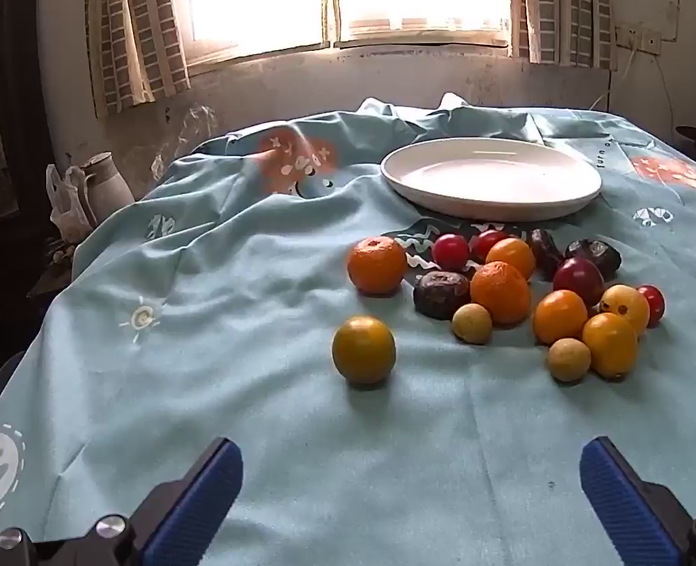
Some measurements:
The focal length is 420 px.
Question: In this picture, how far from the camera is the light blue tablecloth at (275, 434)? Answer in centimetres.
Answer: Approx. 22.3 centimetres.

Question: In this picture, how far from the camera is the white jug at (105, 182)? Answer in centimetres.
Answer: Approx. 93.4 centimetres.

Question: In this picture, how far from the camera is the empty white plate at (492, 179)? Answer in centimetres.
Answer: Approx. 48.1 centimetres.

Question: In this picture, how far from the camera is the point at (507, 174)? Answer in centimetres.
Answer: Approx. 49.5 centimetres.

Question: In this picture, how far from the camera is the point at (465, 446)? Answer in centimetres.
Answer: Approx. 20.0 centimetres.

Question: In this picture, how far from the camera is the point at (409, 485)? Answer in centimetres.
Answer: Approx. 18.5 centimetres.

